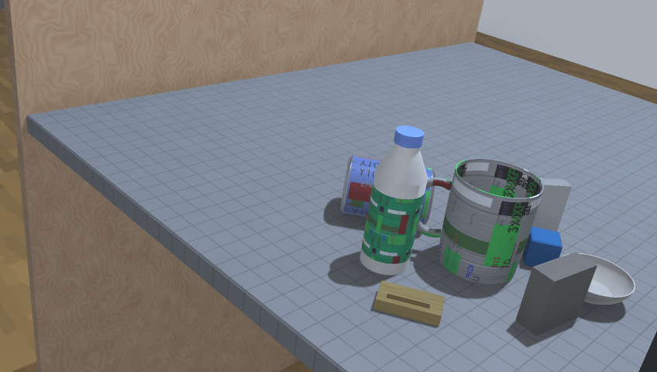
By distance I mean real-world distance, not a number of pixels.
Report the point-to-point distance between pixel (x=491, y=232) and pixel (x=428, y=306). 4.3 in
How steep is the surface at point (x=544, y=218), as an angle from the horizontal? 90 deg
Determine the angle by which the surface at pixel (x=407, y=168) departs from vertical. 26 deg
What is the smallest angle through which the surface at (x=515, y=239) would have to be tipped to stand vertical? 2 deg
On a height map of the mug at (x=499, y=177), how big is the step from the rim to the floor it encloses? 4.3 in
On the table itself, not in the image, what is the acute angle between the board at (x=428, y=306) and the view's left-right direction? 14 deg
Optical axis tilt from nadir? 63 deg
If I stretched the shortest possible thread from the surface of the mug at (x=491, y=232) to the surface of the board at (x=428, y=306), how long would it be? 2.6 in
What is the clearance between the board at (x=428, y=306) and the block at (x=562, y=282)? 3.0 in
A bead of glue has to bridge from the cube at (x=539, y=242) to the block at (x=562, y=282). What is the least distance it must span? 2.6 in
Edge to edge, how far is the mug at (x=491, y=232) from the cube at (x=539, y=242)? 0.4 in
